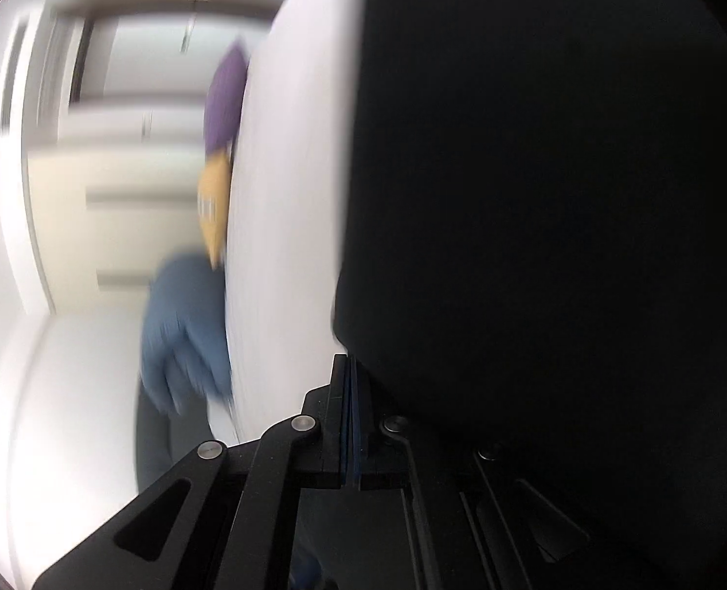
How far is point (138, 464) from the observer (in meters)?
1.091

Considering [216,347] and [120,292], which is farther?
[120,292]

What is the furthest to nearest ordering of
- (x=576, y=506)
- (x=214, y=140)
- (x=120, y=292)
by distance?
(x=120, y=292) → (x=214, y=140) → (x=576, y=506)

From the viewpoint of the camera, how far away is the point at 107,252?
1526 mm

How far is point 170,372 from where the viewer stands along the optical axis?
85.1 centimetres

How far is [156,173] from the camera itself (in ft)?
4.865

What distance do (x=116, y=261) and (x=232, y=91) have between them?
171.0 centimetres

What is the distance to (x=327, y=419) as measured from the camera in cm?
8.4

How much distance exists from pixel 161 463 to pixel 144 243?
1.411 metres

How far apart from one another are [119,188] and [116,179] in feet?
0.220

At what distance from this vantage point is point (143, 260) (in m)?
1.680

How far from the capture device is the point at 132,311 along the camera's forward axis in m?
1.776

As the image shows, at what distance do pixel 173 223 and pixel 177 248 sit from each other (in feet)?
0.587

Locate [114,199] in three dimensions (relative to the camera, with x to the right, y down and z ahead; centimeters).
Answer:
(-165.9, -63.3, 140.7)

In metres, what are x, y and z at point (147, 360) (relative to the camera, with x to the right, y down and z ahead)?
(-0.726, 0.224, 0.804)

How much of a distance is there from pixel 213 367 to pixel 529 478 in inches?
36.77

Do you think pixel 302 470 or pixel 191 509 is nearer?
pixel 191 509

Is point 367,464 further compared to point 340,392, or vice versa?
point 340,392

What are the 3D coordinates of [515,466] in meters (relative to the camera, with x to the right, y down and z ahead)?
(0.040, 0.045, 0.062)

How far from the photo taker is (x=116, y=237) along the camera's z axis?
1.517m

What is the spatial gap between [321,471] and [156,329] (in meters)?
0.938

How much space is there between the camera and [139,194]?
4.868 ft

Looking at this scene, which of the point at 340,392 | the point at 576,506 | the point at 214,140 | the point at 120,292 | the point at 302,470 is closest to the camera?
the point at 576,506
